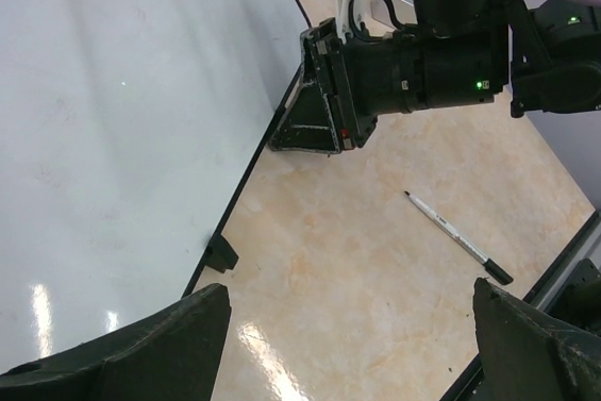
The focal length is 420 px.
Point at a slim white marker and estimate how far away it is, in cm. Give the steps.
Pixel: (495, 270)
Edge pixels: (413, 195), (509, 283)
Size in the image = √((509 - 413)² + (283 - 195)²) = 130 px
Physical size ≈ 15.8 cm
Depth = focal length × physical size / size in the image = 420 × 15.8 / 130 = 51.0 cm
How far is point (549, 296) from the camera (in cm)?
52.9
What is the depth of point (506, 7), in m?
0.26
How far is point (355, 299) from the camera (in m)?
0.39
